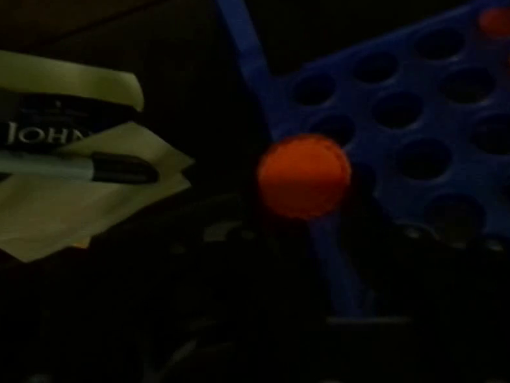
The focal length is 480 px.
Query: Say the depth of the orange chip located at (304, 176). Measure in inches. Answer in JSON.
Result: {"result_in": 6.1}
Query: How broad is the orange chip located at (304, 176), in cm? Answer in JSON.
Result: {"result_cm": 3.1}
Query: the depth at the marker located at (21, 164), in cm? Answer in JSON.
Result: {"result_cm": 30.3}
